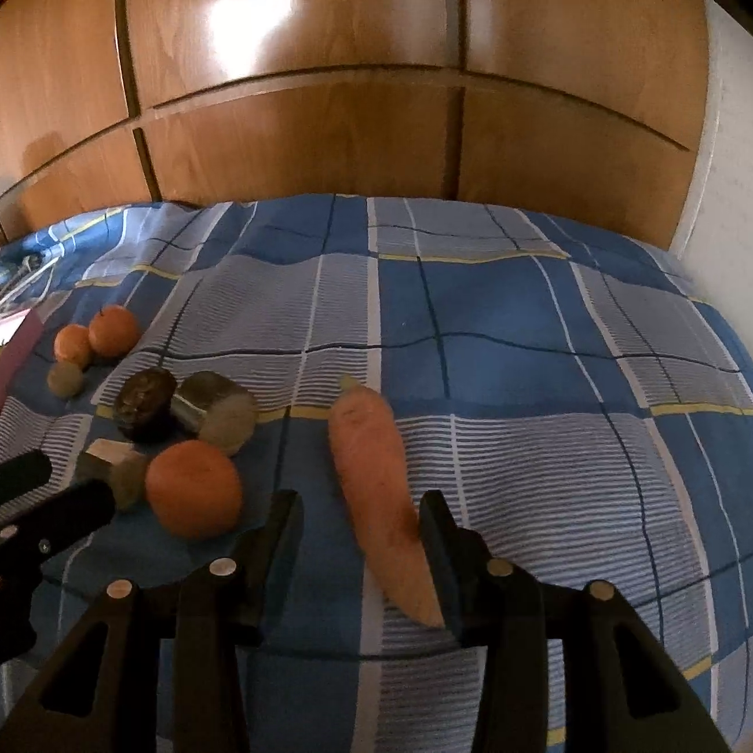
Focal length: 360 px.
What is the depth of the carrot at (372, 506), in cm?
13.1
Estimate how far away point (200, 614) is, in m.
0.058
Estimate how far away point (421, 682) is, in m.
0.093
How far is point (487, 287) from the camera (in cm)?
23.2
